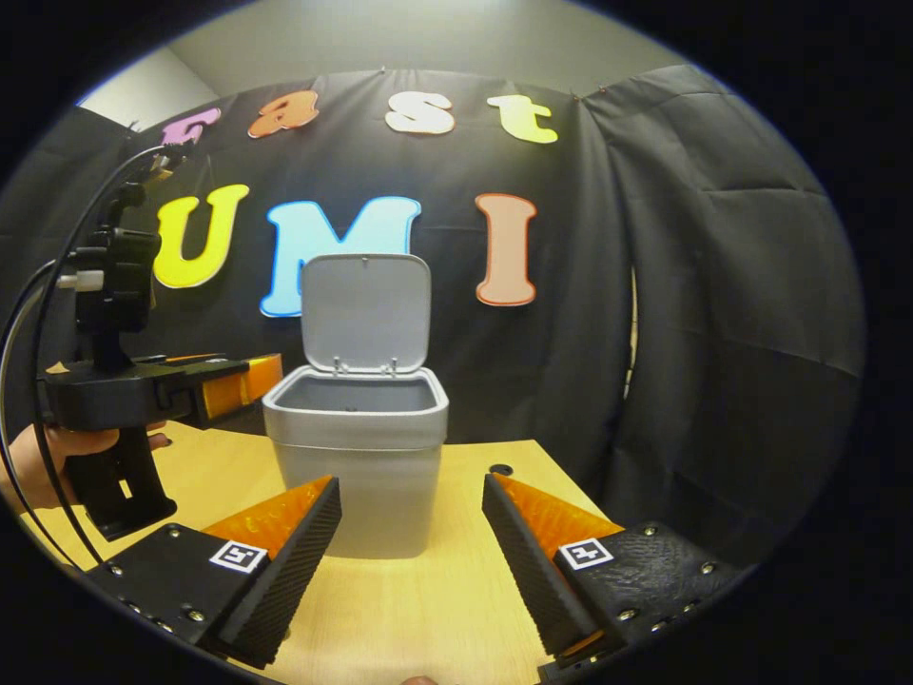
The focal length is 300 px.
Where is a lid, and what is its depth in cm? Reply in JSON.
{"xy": [363, 288], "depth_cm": 41.9}
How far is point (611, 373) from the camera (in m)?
0.657
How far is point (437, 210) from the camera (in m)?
0.605
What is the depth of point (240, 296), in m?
0.615
